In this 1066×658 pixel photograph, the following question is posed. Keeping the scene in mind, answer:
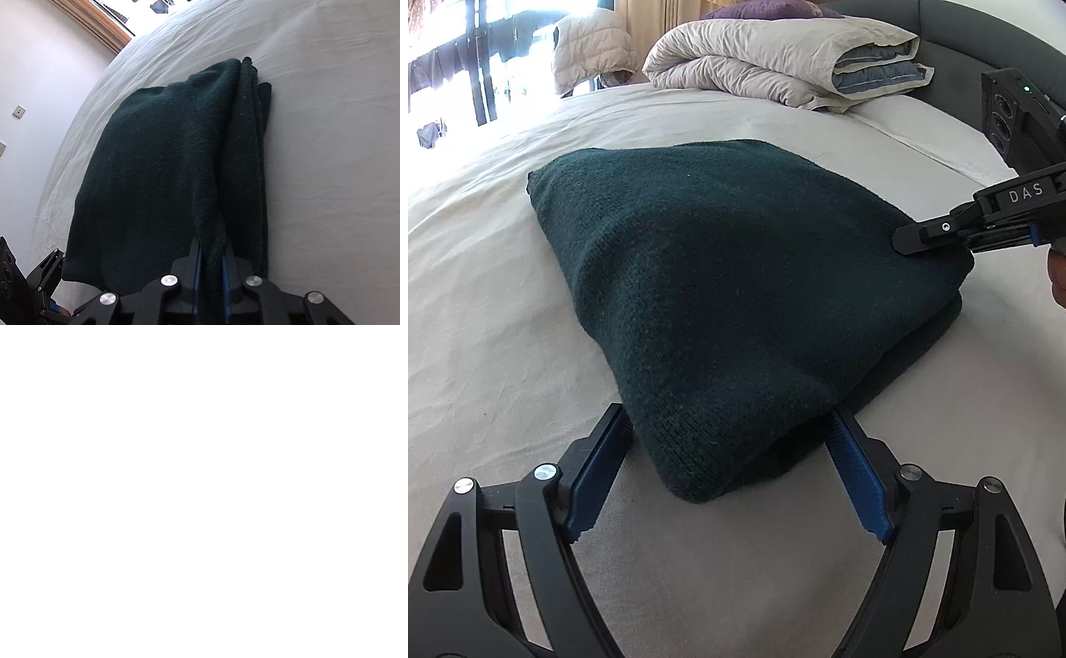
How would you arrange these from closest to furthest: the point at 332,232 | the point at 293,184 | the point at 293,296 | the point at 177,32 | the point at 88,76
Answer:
the point at 293,296 → the point at 332,232 → the point at 293,184 → the point at 177,32 → the point at 88,76

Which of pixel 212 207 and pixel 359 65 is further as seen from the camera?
pixel 359 65

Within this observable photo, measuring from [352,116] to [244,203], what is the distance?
12.4 cm

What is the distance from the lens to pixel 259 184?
0.426 feet

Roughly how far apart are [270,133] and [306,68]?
104 millimetres

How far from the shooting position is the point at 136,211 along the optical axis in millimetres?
161

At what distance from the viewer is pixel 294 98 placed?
0.596 ft

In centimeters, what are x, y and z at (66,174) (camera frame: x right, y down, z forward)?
(-36.4, 2.2, 46.8)

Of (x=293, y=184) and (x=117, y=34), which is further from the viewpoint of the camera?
(x=117, y=34)

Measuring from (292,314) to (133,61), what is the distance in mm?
858

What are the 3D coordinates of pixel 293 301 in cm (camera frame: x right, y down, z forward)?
(3.7, 5.5, 6.1)

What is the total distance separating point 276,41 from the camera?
255 mm

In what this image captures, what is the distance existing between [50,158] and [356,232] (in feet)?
5.753

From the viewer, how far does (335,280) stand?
8.9 centimetres

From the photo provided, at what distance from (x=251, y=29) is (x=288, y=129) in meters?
0.275

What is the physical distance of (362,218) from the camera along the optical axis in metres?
0.098

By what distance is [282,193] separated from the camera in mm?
141

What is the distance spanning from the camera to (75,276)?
0.166m

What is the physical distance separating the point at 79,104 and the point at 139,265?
6.497 ft

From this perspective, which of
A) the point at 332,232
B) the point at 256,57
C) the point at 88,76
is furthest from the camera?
the point at 88,76

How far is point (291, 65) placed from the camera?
0.210 meters

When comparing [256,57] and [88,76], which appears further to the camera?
[88,76]

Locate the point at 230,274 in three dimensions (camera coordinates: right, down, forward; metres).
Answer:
(0.013, 0.048, 0.077)
